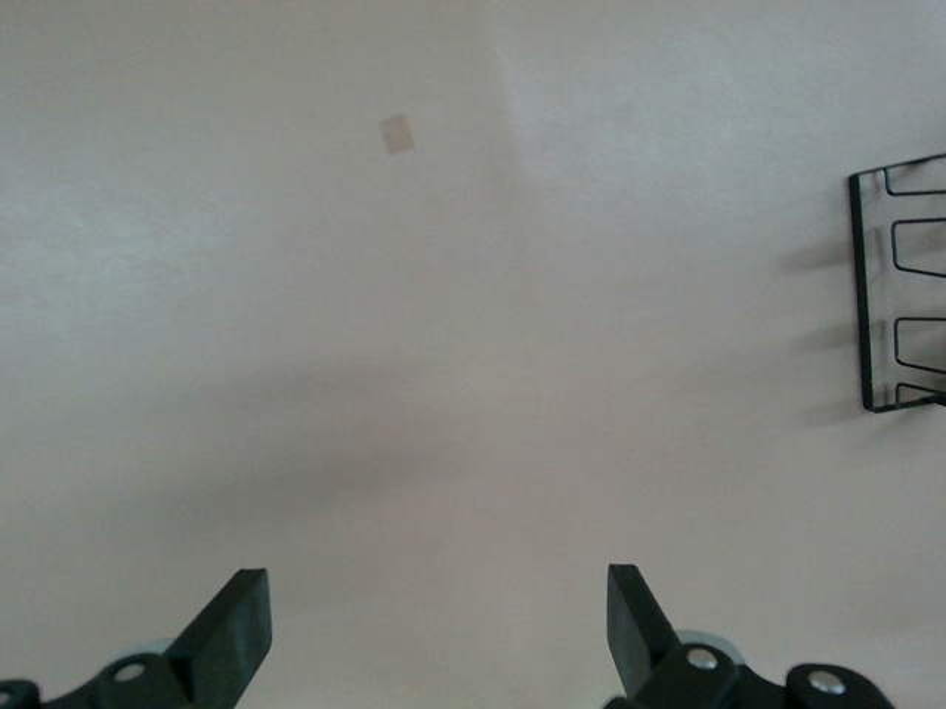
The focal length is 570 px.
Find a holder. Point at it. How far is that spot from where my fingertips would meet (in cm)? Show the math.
Where the fingertips would meet: at (441, 577), depth ≈ 16.4 cm
Holder: at (899, 288), depth ≈ 52.9 cm
Forward = object depth - fingertip depth = 52.9 - 16.4 = 36.5 cm
Right of the fingertips ≈ 40.4 cm
Down from the fingertips ≈ -13.0 cm
Total distance = sqrt(forward^2 + right^2 + down^2) = sqrt(36.5^2 + 40.4^2 + (-13.0)^2) = 56.0 cm
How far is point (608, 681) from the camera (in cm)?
61.1
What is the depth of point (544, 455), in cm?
55.9
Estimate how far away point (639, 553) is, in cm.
58.1
